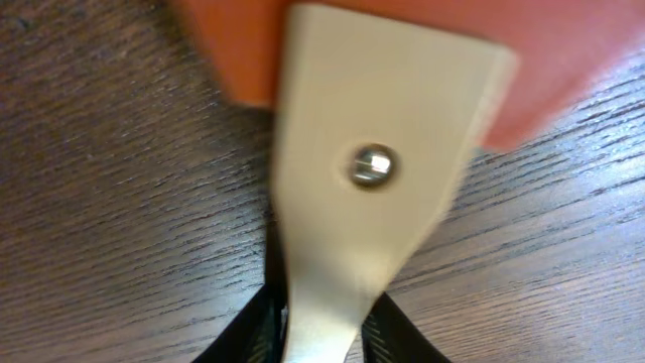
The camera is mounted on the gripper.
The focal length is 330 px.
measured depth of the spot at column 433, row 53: 4.9 cm
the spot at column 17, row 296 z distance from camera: 9.8 cm
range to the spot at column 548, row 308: 9.9 cm
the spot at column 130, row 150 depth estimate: 7.5 cm
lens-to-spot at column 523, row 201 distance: 8.1 cm
